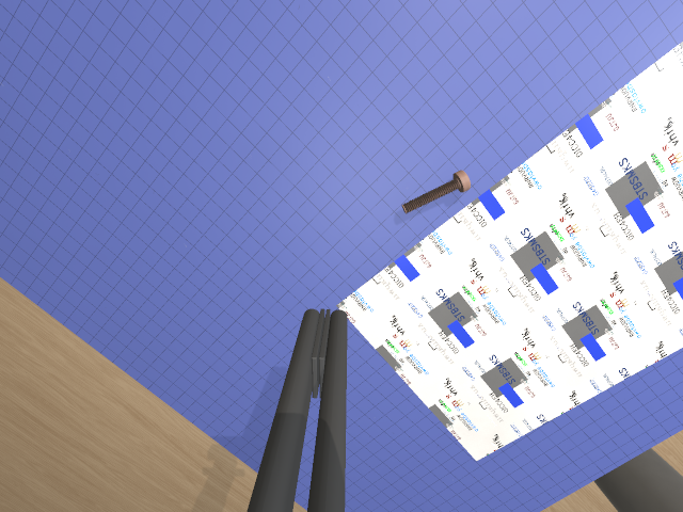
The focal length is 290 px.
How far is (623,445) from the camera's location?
26.4 cm

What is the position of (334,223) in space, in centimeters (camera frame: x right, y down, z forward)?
(-0.5, -2.5, 22.3)

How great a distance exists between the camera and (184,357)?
0.260 metres

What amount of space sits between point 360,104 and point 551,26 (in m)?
0.130

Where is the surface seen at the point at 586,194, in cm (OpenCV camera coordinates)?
(18.0, -4.5, 20.9)

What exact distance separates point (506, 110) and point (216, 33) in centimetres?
20.5

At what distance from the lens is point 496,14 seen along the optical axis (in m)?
0.184

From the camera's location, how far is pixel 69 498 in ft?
5.068

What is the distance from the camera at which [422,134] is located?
0.668 feet

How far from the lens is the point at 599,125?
197mm

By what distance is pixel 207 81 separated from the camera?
7.90 inches

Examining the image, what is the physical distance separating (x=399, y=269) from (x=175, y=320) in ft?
0.653

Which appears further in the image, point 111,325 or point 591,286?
point 111,325

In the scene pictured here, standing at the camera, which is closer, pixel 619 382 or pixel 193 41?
pixel 193 41

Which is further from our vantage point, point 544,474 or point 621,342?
point 544,474

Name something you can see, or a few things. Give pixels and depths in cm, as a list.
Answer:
- bolt [437,192]: 20.3 cm

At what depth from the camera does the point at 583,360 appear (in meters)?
0.243

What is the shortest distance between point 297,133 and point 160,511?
219.8cm
